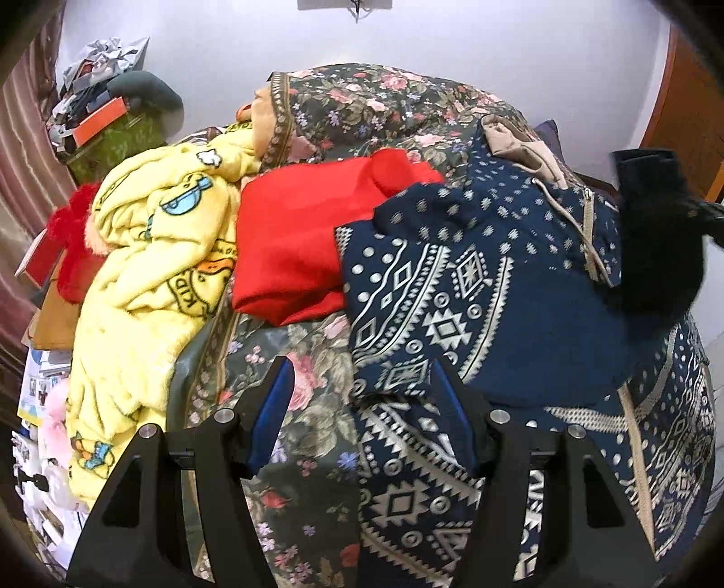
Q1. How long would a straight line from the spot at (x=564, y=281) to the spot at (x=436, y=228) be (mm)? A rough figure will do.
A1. 136 mm

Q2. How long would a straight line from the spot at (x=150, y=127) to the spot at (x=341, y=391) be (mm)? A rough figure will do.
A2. 1568 mm

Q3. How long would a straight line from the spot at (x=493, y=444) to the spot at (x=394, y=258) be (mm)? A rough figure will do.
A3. 186 mm

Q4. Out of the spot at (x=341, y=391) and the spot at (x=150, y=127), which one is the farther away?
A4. the spot at (x=150, y=127)

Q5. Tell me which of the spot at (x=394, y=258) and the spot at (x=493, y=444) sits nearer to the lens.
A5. the spot at (x=493, y=444)

